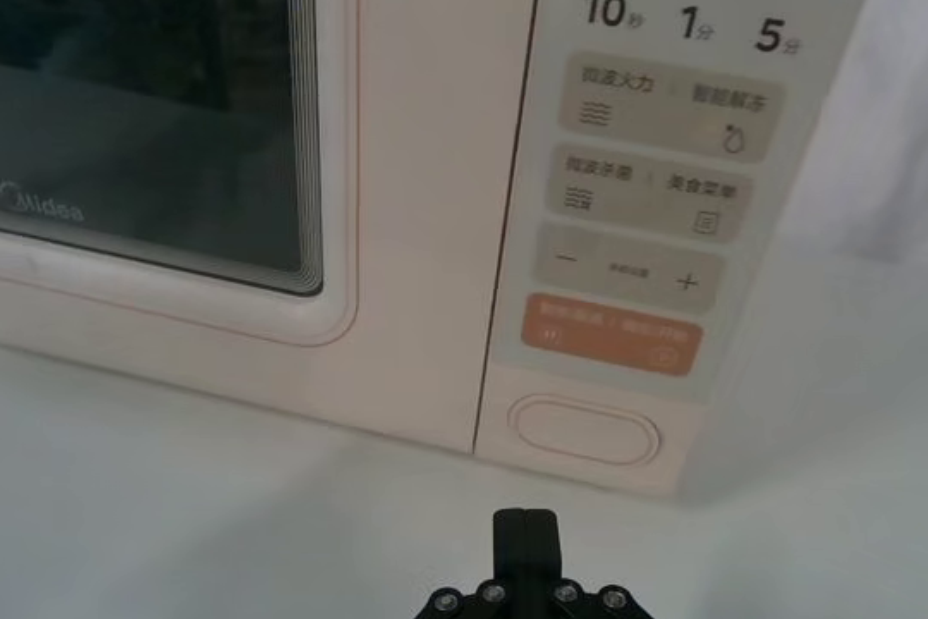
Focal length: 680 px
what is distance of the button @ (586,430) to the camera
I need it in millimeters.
256 mm
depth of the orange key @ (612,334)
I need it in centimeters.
23.1 cm
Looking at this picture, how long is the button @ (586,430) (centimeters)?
5.5 cm
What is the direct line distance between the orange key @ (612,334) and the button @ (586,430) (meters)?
0.046 m
